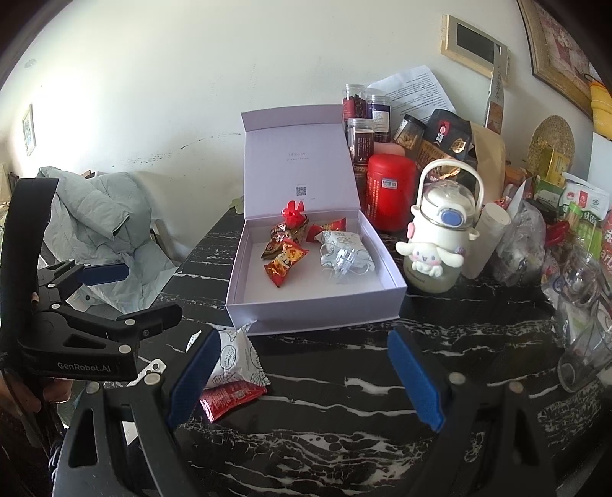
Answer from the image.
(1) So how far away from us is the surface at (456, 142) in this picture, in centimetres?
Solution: About 31.1 cm.
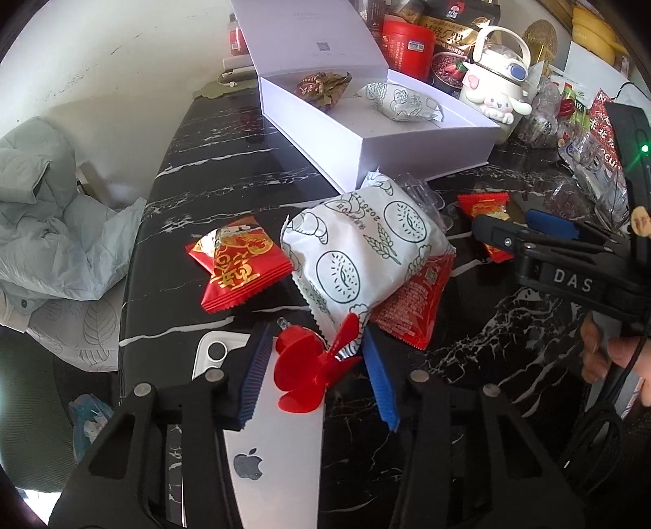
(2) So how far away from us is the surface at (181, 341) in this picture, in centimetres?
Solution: About 13.0 cm.
